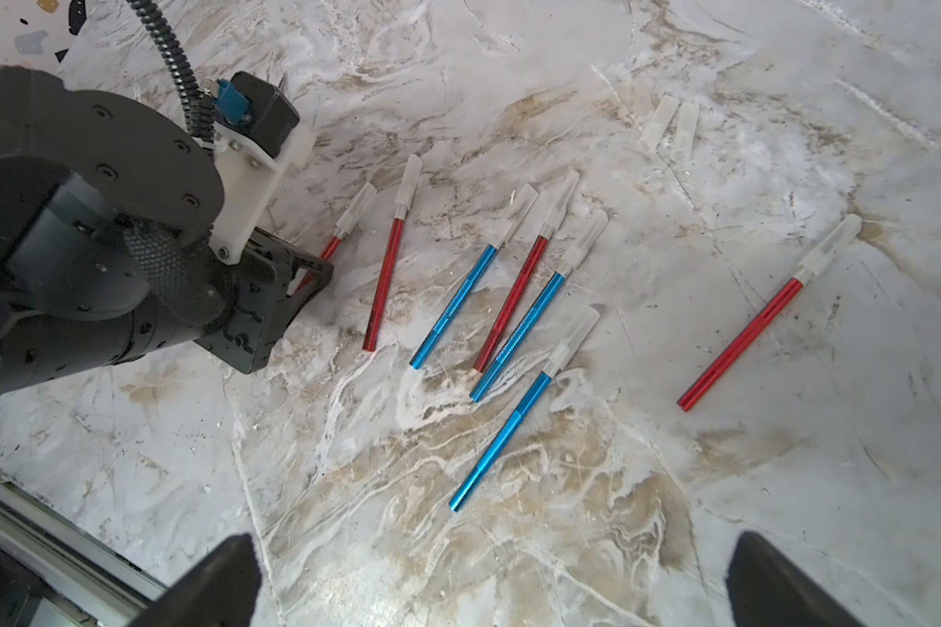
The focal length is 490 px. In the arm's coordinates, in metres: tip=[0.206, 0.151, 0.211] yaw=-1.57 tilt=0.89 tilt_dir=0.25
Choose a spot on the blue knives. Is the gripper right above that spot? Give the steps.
Blue knives: pixel (456, 304)
Where the gripper would land: (600, 523)
Gap right in the picture ≈ -0.086 m
Gap up in the picture ≈ 0.125 m
Picture right, in the arm's axes = (cos(yaw), sin(yaw)) = (cos(-1.57), sin(-1.57)) = (0.001, -1.000)
Picture up, in the arm's axes = (-sin(yaw), cos(yaw)) = (1.000, 0.001)
Move = gap right × picture right + gap up × picture up = -0.086 × (0.001, -1.000) + 0.125 × (1.000, 0.001) = (0.125, 0.086) m
Target = tip + move = (0.206, 0.151) + (0.125, 0.086) = (0.331, 0.237) m
Length of the move = √(0.125² + 0.086²) = 0.152 m
Lined up (within 0.02 m)? 0.152 ≥ 0.02, so no
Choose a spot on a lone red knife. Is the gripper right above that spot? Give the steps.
Lone red knife: pixel (764, 321)
Where the gripper would land: (600, 523)
Gap right in the picture ≈ 0.099 m
Gap up in the picture ≈ 0.100 m
Picture right, in the arm's axes = (cos(yaw), sin(yaw)) = (cos(-1.57), sin(-1.57)) = (0.001, -1.000)
Picture up, in the arm's axes = (-sin(yaw), cos(yaw)) = (1.000, 0.001)
Move = gap right × picture right + gap up × picture up = 0.099 × (0.001, -1.000) + 0.100 × (1.000, 0.001) = (0.100, -0.099) m
Target = tip + move = (0.206, 0.151) + (0.100, -0.099) = (0.306, 0.052) m
Length of the move = √(0.100² + (-0.099)²) = 0.141 m
Lined up (within 0.02 m)? 0.141 ≥ 0.02, so no
